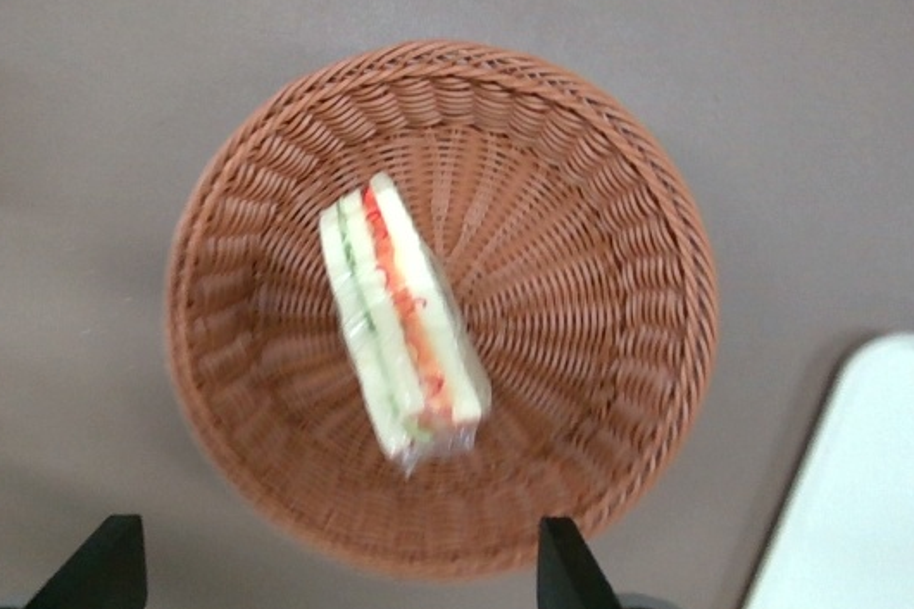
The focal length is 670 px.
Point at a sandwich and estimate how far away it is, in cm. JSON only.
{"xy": [400, 323], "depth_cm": 30.9}
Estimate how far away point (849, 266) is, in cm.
39.0
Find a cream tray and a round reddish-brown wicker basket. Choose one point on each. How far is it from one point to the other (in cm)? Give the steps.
Cream tray: at (861, 556), depth ≈ 42.3 cm
Round reddish-brown wicker basket: at (597, 271), depth ≈ 38.6 cm
Difference in the image plane ≈ 25.4 cm
Depth difference = 42.3 − 38.6 = 3.7 cm
Straight-line distance = √(difference in the image plane² + depth difference²) = √(25.4² + 3.7²) = 25.7 cm
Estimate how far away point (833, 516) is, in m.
0.419
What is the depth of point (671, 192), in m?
0.333
